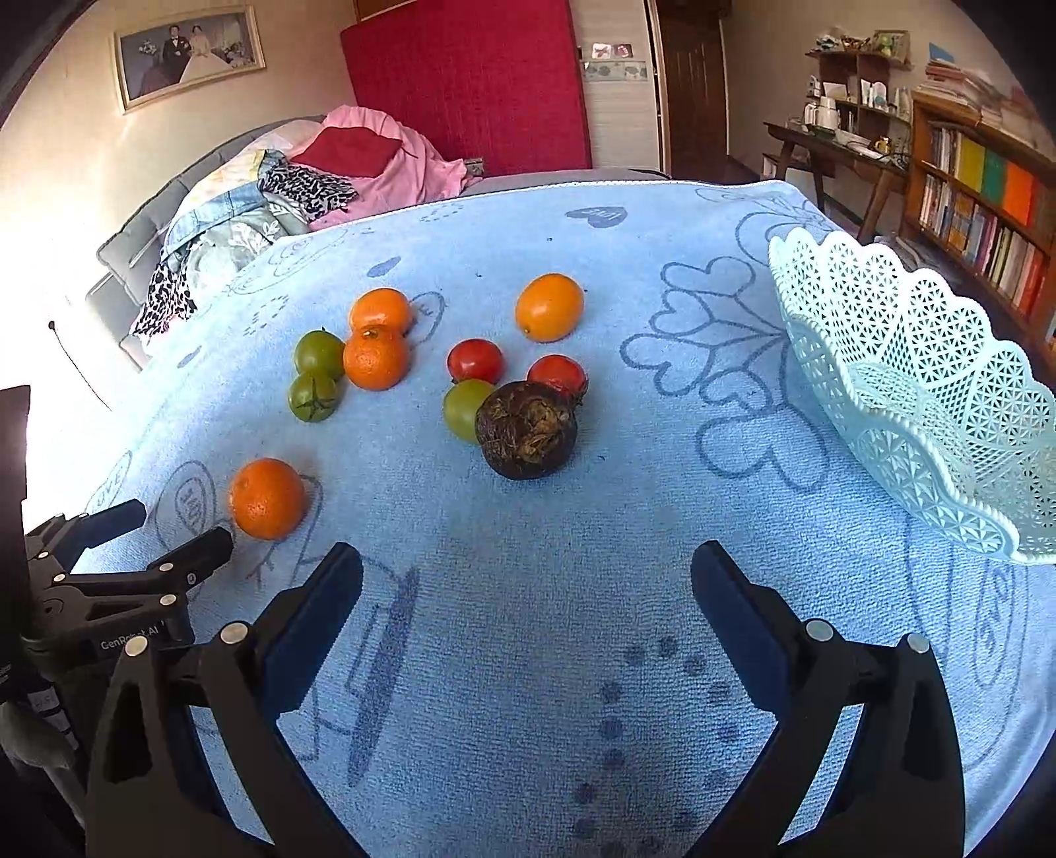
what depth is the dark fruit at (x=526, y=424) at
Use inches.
I'd say 5.9 inches.
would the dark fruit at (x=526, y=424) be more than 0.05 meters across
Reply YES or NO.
NO.
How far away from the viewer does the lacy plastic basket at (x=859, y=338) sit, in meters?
0.172 meters or so.
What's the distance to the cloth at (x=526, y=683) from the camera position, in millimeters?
The camera is 113 millimeters from the cloth at (x=526, y=683).
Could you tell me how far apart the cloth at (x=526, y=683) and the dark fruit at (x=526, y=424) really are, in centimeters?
Straight line: 9.2 centimeters.
